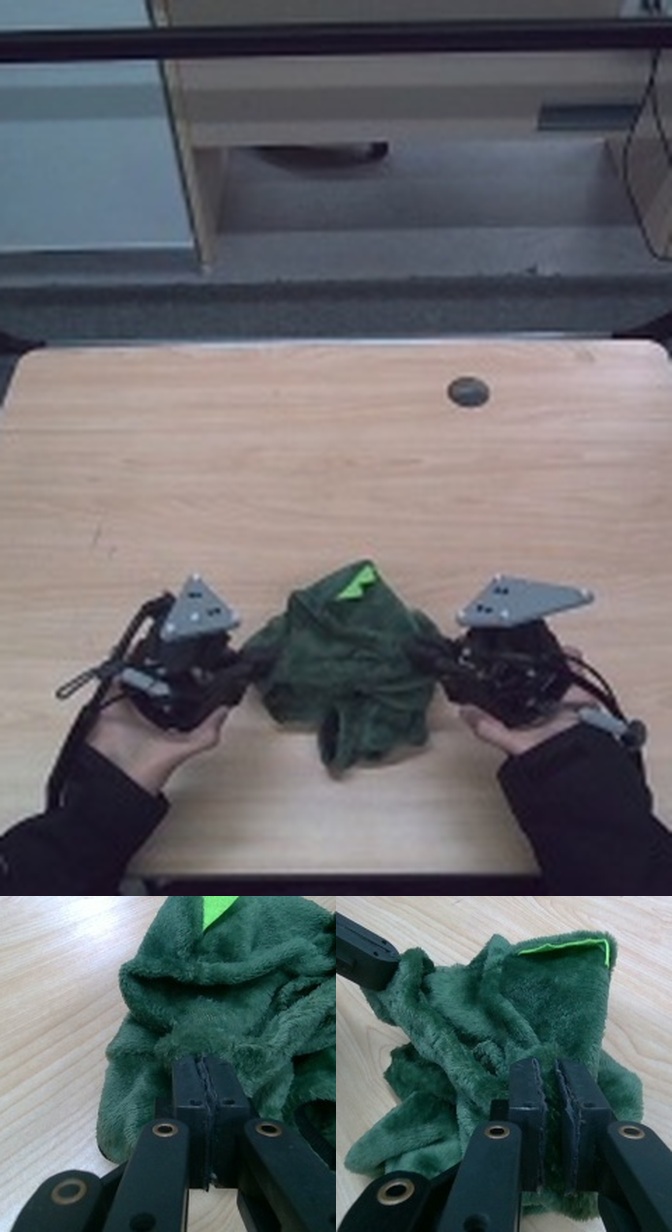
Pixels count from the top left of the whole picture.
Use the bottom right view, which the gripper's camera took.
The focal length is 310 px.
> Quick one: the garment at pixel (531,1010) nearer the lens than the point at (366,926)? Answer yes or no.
Yes.
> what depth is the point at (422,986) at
Roughly 17 centimeters.
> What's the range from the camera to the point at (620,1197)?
Approximately 6 centimeters.
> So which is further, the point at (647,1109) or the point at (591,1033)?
Probably the point at (647,1109).
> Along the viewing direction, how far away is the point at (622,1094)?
It's about 11 centimeters away.
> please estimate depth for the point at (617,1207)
Roughly 6 centimeters from the viewpoint.
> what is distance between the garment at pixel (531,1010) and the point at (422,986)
Roughly 7 centimeters.
